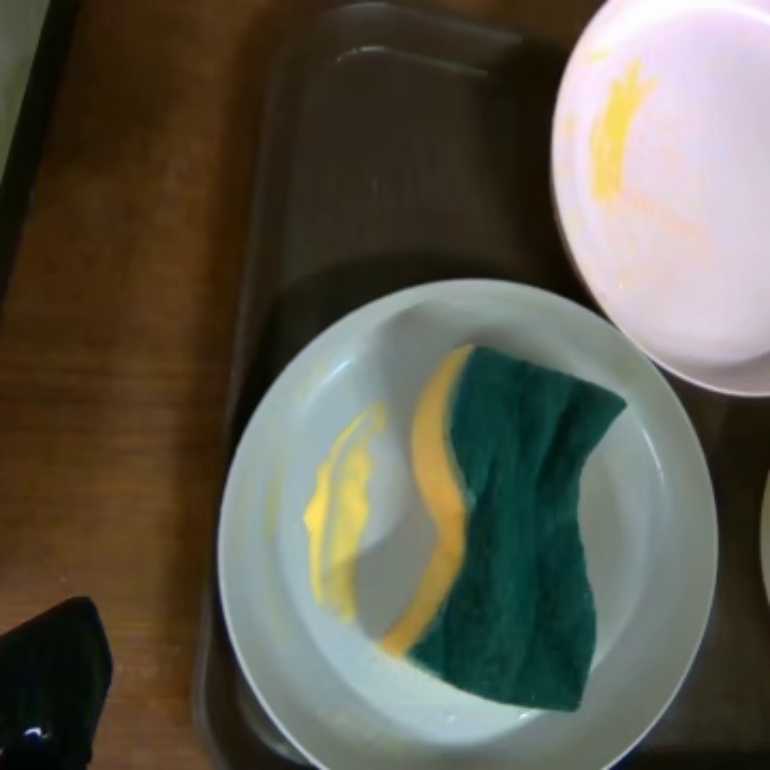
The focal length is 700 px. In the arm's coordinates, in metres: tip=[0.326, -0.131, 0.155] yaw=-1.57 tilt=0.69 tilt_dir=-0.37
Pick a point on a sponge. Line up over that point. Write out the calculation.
Sponge: at (493, 629)
Going straight down, the gripper lands at: (320, 555)
Error right in the picture ≈ 0.052 m
Error up in the picture ≈ -0.021 m
Picture right, in the arm's axes = (cos(yaw), sin(yaw)) = (cos(-1.57), sin(-1.57)) = (0.001, -1.000)
Picture up, in the arm's axes = (-sin(yaw), cos(yaw)) = (1.000, 0.001)
Move = error right × picture right + error up × picture up = 0.052 × (0.001, -1.000) + (-0.021) × (1.000, 0.001) = (-0.021, -0.052) m
Goal = tip + move = (0.326, -0.131) + (-0.021, -0.052) = (0.305, -0.183) m
Distance to move = √((-0.021)² + (-0.052)²) = 0.056 m
Lined up before moving (within 0.02 m)? 0.056 ≥ 0.02, so no
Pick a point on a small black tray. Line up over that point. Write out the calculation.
Small black tray: at (403, 202)
Going straight down, the gripper lands at: (320, 555)
Error right in the picture ≈ 0.026 m
Error up in the picture ≈ 0.138 m
Picture right, in the arm's axes = (cos(yaw), sin(yaw)) = (cos(-1.57), sin(-1.57)) = (0.001, -1.000)
Picture up, in the arm's axes = (-sin(yaw), cos(yaw)) = (1.000, 0.001)
Move = error right × picture right + error up × picture up = 0.026 × (0.001, -1.000) + 0.138 × (1.000, 0.001) = (0.138, -0.026) m
Goal = tip + move = (0.326, -0.131) + (0.138, -0.026) = (0.464, -0.157) m
Distance to move = √(0.138² + (-0.026)²) = 0.140 m
Lined up before moving (within 0.02 m)? 0.140 ≥ 0.02, so no
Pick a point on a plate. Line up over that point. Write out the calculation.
Plate: at (364, 713)
Going straight down, the gripper lands at: (320, 555)
Error right in the picture ≈ 0.017 m
Error up in the picture ≈ -0.054 m
Picture right, in the arm's axes = (cos(yaw), sin(yaw)) = (cos(-1.57), sin(-1.57)) = (0.001, -1.000)
Picture up, in the arm's axes = (-sin(yaw), cos(yaw)) = (1.000, 0.001)
Move = error right × picture right + error up × picture up = 0.017 × (0.001, -1.000) + (-0.054) × (1.000, 0.001) = (-0.054, -0.017) m
Goal = tip + move = (0.326, -0.131) + (-0.054, -0.017) = (0.272, -0.148) m
Distance to move = √((-0.054)² + (-0.017)²) = 0.057 m
Lined up before moving (within 0.02 m)? 0.057 ≥ 0.02, so no
